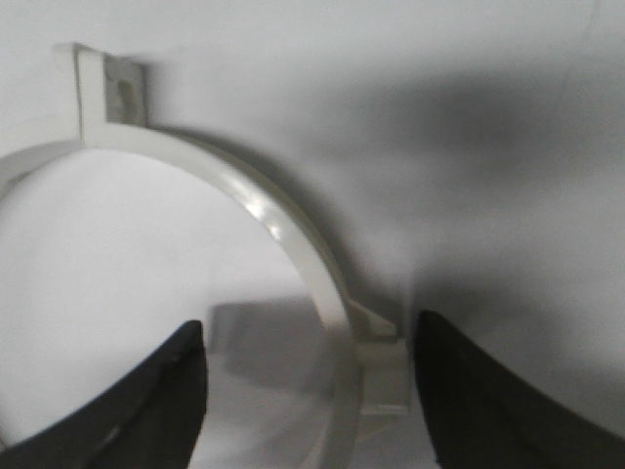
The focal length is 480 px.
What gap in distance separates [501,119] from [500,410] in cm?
6.9

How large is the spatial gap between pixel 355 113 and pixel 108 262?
0.078 meters

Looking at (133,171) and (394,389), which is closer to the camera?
(394,389)

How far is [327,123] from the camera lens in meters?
0.118

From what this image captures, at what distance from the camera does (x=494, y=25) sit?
0.368ft

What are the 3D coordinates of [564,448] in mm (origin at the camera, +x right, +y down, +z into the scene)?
(33, 30, 63)

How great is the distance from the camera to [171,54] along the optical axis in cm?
12.1

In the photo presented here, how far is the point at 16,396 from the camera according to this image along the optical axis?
0.143 m

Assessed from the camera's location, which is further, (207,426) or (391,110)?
(207,426)

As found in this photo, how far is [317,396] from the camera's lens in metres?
0.129

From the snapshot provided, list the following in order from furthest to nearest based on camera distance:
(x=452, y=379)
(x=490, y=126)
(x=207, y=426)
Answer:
(x=207, y=426) → (x=490, y=126) → (x=452, y=379)

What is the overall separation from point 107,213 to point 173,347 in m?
0.052

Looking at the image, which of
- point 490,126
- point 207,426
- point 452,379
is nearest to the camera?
point 452,379

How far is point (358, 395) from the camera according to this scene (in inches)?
4.21

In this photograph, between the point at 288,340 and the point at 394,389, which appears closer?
the point at 394,389

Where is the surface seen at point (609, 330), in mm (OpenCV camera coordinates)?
(73, 26, 118)

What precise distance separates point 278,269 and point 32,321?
0.075 m

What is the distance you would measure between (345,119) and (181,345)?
0.210 ft

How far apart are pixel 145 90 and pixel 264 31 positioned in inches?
1.33

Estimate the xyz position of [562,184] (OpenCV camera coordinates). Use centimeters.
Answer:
(6.0, -0.9, 11.5)

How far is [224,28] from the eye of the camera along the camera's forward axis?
0.389 feet

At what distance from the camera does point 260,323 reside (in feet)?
0.423

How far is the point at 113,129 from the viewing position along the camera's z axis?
10.7cm
